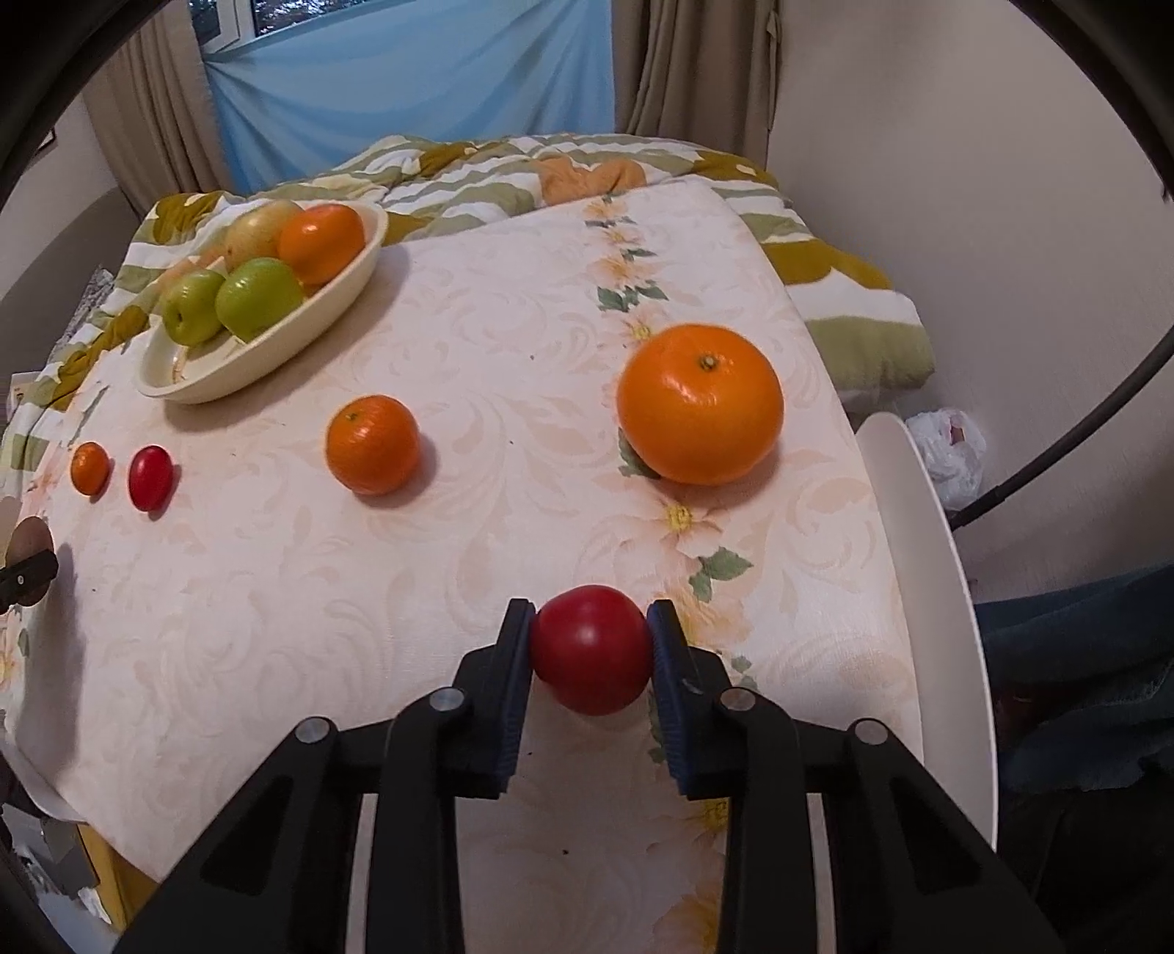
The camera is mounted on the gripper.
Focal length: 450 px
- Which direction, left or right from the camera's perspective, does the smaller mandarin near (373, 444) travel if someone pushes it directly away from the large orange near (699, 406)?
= left
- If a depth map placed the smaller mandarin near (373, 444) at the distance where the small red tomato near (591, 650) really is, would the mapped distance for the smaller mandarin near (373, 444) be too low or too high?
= too low
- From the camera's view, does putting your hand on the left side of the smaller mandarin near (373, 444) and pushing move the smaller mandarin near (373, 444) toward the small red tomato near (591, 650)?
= yes
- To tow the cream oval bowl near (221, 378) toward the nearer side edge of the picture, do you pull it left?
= yes
